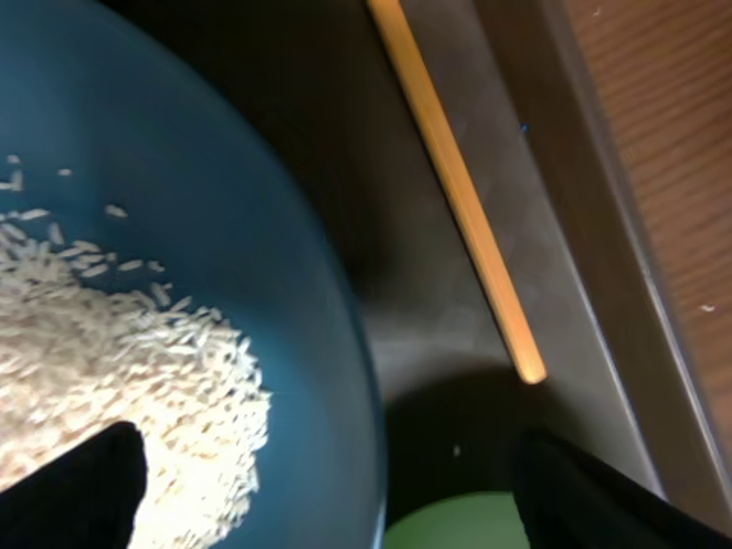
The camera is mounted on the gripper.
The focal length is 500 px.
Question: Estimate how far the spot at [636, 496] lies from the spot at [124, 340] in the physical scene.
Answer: Approximately 11.6 cm

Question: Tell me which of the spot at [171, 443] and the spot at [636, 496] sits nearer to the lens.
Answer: The spot at [636, 496]

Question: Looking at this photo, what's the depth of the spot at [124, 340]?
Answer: Approximately 12.6 cm

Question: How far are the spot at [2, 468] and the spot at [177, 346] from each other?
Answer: Approximately 6.1 cm

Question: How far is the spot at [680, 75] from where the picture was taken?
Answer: Approximately 14.4 cm

